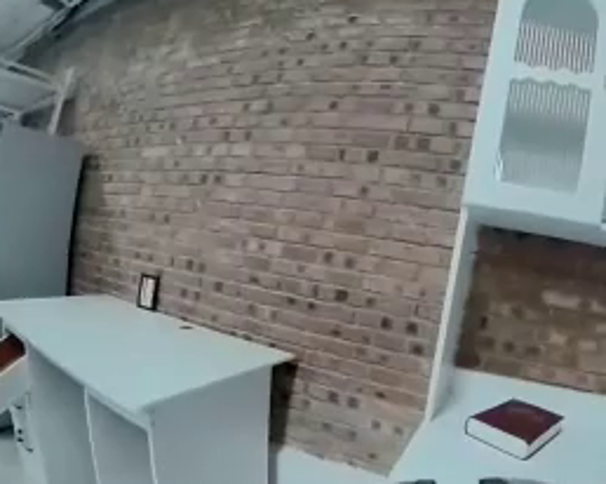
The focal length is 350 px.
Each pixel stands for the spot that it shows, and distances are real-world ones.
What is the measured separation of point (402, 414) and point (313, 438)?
14.23 inches

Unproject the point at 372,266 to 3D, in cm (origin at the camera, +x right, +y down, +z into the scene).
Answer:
(21.5, 7.7, 112.2)

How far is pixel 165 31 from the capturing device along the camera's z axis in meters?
1.851

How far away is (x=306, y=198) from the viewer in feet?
4.178

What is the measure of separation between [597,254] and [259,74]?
1.397 meters

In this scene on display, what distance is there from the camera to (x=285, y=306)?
128.1 cm

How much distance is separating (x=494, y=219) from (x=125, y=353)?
3.651 feet

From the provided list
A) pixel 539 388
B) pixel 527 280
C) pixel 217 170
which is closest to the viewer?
pixel 539 388

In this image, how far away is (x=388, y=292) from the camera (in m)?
1.084

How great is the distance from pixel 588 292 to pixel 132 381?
1240mm

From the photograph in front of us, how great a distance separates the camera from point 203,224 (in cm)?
152.5

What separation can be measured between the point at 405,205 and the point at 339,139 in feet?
1.106

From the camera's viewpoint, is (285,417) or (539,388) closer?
(539,388)

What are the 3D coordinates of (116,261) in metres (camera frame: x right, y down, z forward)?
(-0.935, 0.077, 1.839)

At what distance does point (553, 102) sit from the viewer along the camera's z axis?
2.013 feet

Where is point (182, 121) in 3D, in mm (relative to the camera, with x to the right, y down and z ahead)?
(-552, -535, 1666)

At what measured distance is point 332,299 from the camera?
1186mm

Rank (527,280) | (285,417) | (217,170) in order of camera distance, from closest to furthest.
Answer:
(527,280) < (285,417) < (217,170)

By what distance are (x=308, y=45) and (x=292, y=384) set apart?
1.255 metres

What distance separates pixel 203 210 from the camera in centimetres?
153.2

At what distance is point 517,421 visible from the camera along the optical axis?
602 millimetres

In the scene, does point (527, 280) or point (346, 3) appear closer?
point (527, 280)

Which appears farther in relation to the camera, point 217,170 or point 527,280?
point 217,170
